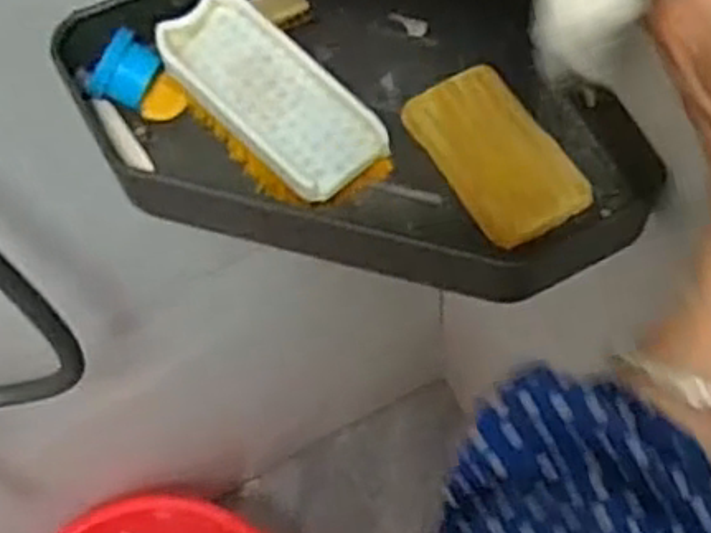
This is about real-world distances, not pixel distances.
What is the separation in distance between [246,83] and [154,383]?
0.548 meters

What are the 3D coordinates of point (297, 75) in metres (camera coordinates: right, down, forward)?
(-0.028, -0.099, 0.531)

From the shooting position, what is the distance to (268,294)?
106.4cm

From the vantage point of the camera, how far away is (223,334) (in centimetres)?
104.9

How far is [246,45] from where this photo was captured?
21.43 inches

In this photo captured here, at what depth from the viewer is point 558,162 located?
20.56 inches

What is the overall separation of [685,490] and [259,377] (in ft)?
2.728

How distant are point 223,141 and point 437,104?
120 millimetres

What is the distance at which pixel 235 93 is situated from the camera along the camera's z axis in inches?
20.90

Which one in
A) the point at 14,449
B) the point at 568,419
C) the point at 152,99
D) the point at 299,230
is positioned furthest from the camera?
the point at 14,449

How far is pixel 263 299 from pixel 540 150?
1.901 feet

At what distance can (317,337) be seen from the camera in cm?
111.8

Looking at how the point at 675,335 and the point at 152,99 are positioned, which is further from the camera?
the point at 152,99

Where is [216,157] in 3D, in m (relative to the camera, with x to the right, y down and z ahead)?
(-0.075, -0.058, 0.561)

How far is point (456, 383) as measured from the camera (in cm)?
136.0

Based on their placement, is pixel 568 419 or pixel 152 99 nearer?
pixel 568 419

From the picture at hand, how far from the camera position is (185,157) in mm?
558

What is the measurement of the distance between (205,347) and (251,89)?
549mm

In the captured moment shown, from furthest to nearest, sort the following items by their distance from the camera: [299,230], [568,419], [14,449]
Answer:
1. [14,449]
2. [299,230]
3. [568,419]

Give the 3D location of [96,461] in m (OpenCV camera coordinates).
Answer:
(-0.265, 0.203, 1.030)

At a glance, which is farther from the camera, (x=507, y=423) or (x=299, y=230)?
(x=299, y=230)

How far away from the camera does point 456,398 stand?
4.455ft

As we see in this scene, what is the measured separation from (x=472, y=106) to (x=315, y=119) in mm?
87
